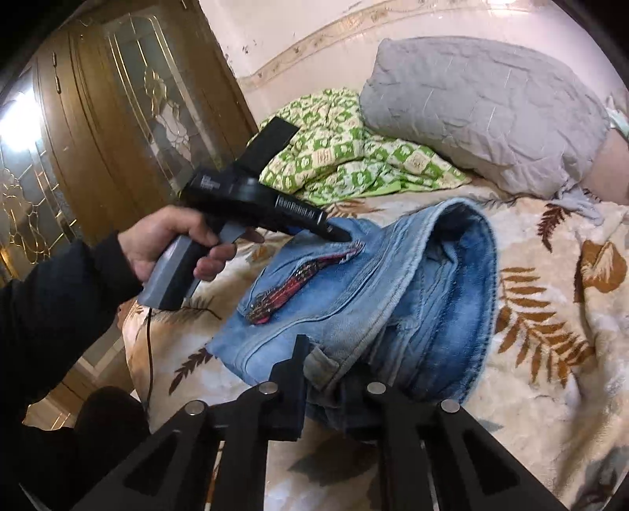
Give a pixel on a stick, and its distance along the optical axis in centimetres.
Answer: I'd need a view that shows the stick, and this one doesn't.
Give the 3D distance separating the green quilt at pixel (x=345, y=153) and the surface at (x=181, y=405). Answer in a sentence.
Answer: As the crow flies, the green quilt at pixel (x=345, y=153) to the surface at (x=181, y=405) is 52.0cm.
